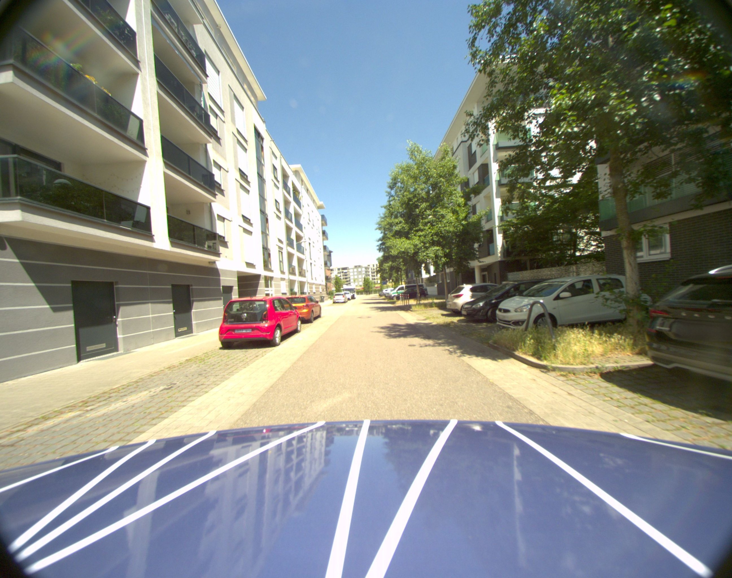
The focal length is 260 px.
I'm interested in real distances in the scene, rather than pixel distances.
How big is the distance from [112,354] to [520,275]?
21.3 meters

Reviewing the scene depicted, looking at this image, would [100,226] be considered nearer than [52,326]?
No

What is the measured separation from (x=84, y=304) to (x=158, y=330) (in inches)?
96.1

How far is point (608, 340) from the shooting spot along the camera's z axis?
5.55 meters

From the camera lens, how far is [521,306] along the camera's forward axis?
738 centimetres

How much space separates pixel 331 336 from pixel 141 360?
552cm

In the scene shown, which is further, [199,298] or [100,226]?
[199,298]

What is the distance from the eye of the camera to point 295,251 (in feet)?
92.0

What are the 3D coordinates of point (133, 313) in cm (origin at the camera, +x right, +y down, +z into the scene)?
(-744, 69, 819)

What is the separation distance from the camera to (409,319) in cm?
1412

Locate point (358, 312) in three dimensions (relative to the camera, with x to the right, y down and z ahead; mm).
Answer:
(-688, 1535, 19017)

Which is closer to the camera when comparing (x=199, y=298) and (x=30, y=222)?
(x=30, y=222)

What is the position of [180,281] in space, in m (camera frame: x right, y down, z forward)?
(-7.53, -0.40, 10.34)

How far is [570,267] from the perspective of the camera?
1400cm

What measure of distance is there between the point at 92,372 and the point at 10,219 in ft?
11.8

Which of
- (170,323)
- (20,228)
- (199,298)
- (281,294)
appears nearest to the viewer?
(20,228)

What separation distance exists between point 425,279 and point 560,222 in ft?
108

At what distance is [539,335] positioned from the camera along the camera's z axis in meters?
6.08

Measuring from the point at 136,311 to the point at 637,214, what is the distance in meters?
17.7

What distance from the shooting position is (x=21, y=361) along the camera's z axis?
17.9 ft

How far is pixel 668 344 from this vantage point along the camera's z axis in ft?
10.3

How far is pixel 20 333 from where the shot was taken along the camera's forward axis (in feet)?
18.1

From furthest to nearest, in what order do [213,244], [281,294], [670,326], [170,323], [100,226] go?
1. [281,294]
2. [213,244]
3. [170,323]
4. [100,226]
5. [670,326]
